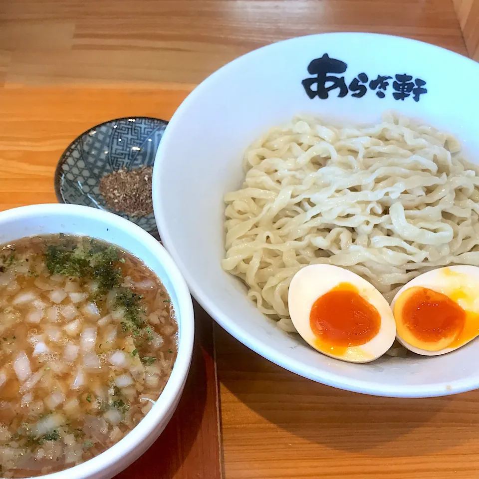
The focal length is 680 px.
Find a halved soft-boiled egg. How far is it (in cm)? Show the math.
Position in the image: (341, 313)
Edge pixels: (293, 278), (388, 348)
Size in the image = sqrt((388 - 293)^2 + (348 - 278)^2) = 118 px
Physical size ≈ 5.6 cm
Distance from the camera = focal length * physical size / size in the image = 680 * 5.6 / 118 = 32.3 cm
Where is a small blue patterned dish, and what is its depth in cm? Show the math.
Position in the image: (108, 159)
Edge pixels: (59, 200), (163, 119)
Size in the image = sqrt((163 - 59)^2 + (200 - 119)^2) = 132 px
Physical size ≈ 7.6 cm
Distance from the camera = focal length * physical size / size in the image = 680 * 7.6 / 132 = 39.2 cm
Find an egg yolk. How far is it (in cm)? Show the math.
Position in the image: (344, 318)
Edge pixels: (310, 314), (380, 323)
Size in the image = sqrt((380 - 310)^2 + (323 - 314)^2) = 71 px
Physical size ≈ 3.3 cm
Distance from the camera = focal length * physical size / size in the image = 680 * 3.3 / 71 = 31.6 cm
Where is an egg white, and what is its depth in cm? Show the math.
Position in the image: (322, 285)
Edge pixels: (293, 277), (390, 345)
Size in the image = sqrt((390 - 293)^2 + (345 - 277)^2) = 118 px
Physical size ≈ 5.7 cm
Distance from the camera = focal length * physical size / size in the image = 680 * 5.7 / 118 = 32.8 cm
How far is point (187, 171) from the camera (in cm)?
33.5
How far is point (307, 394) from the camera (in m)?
0.313
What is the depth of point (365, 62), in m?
0.386
